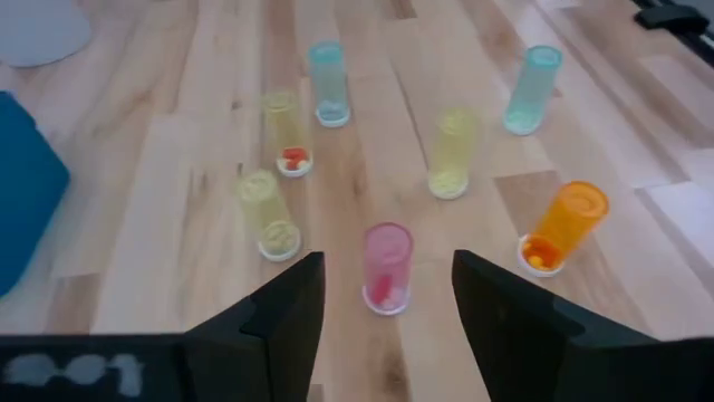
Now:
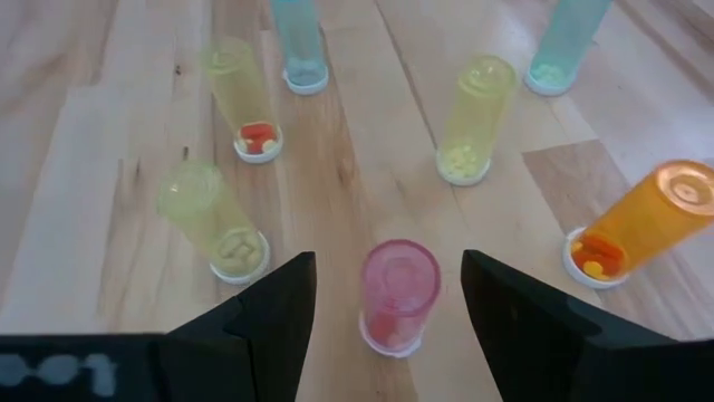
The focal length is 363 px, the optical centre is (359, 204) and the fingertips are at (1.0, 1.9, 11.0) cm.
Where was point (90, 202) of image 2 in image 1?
[170, 200]
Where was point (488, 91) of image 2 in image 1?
[460, 132]
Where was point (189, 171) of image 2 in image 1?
[257, 174]
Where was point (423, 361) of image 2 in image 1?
[409, 319]
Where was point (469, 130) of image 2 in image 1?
[449, 159]
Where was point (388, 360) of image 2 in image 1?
[382, 316]
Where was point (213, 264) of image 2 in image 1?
[261, 244]
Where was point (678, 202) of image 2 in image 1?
[577, 210]
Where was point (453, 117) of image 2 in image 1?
[438, 149]
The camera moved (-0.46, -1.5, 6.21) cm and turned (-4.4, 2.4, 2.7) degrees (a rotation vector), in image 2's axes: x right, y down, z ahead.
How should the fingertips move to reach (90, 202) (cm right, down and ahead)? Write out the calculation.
In image 1: (170, 200)
Lens distortion: small
With the camera's turn undone = (170, 200) rotated by (4.4, -2.4, -2.7) degrees = (149, 181)
Shift in x = 149 - 90 = 59 px
Pixels from centre = 149 - 359 = -210 px
Depth = (focal length * move right - pixels from centre * move ahead) / shift = (363 * (-0.46) - (-210) * 6.21) / 59 = (-166.98 - (-1304.1)) / 59 = 1137.12 / 59 = 19.3 cm
Right of the camera: about -14.5 cm
Down from the camera: about -0.1 cm
Offset = (right, down, depth) - fingertips = (-14.5, -0.1, 19.3) - (1.0, 1.9, 11.0) = (-15.5, -2.0, 8.3) cm
Between the fingers? no
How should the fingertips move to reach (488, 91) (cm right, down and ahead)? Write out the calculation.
In image 1: (460, 132)
Lens distortion: small
With the camera's turn undone = (460, 132) rotated by (4.4, -2.4, -2.7) degrees = (441, 99)
Shift in x = 441 - 488 = -47 px
Pixels from centre = 441 - 359 = 82 px
Depth = (focal length * move right - pixels from centre * move ahead) / shift = (363 * (-0.46) - 82 * 6.21) / (-47) = (-166.98 - 509.22) / (-47) = -676.2 / (-47) = 14.4 cm
Right of the camera = (x - centre x) * depth / focal length = (488 - 359) * 14.4 / 363 = 5.1 cm
Down from the camera = (y - centre y) * depth / focal length = (91 - 204) * 14.4 / 363 = -4.5 cm
Offset = (right, down, depth) - fingertips = (5.1, -4.5, 14.4) - (1.0, 1.9, 11.0) = (4.1, -6.4, 3.4) cm
Between the fingers? no
